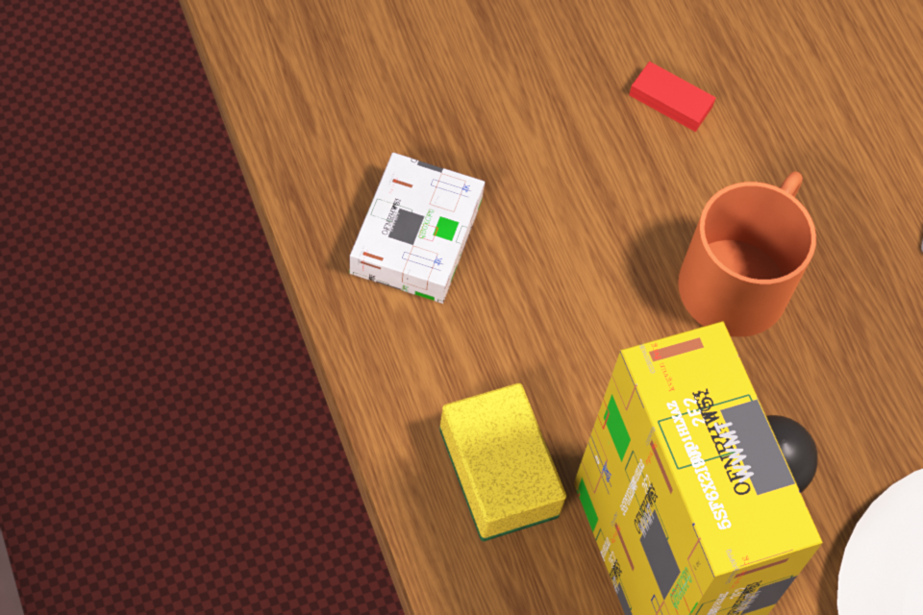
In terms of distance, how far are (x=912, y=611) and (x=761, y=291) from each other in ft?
0.750

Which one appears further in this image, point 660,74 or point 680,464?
point 660,74

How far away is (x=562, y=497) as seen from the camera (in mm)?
1099

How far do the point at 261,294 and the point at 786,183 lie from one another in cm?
111.3

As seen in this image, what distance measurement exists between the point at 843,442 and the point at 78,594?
43.49 inches

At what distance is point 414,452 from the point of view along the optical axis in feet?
3.763

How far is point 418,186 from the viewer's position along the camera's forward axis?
3.968ft

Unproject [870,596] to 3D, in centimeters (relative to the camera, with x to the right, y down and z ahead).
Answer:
(26.3, 18.6, 111.0)

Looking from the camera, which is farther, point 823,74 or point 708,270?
point 823,74

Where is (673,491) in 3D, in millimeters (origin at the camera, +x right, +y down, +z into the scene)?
(115, 100, 938)

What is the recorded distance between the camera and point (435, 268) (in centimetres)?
118.0

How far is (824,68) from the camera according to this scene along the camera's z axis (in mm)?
1315

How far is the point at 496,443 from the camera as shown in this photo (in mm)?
1112

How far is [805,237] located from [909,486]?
179 mm

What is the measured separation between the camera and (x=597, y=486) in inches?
42.83

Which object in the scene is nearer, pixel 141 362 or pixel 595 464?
pixel 595 464

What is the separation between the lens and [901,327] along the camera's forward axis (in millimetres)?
1217
